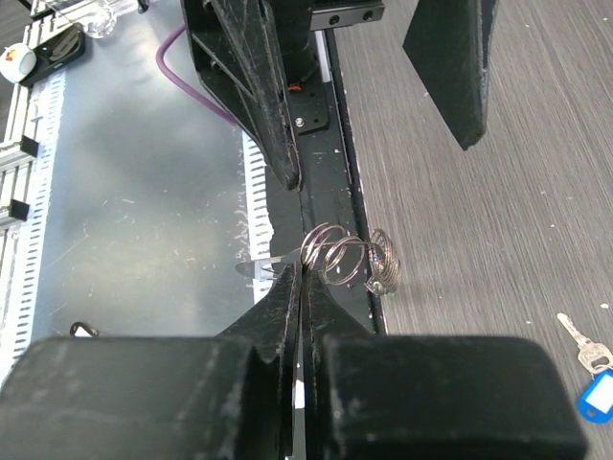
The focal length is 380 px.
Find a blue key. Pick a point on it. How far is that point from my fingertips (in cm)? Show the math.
Where the fingertips would meet: pixel (300, 275), depth ~ 14.9 cm
Blue key: pixel (595, 402), depth ~ 29.1 cm
Ahead = object depth - fingertip depth = 29.1 - 14.9 = 14.2 cm
Right of the fingertips ~ 22.8 cm
Down from the fingertips ~ 11.8 cm
Distance = sqrt(ahead**2 + right**2 + down**2) = sqrt(14.2**2 + 22.8**2 + 11.8**2) = 29.3 cm
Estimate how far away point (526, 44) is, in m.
0.410
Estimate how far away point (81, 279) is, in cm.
50.3
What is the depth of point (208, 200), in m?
0.477
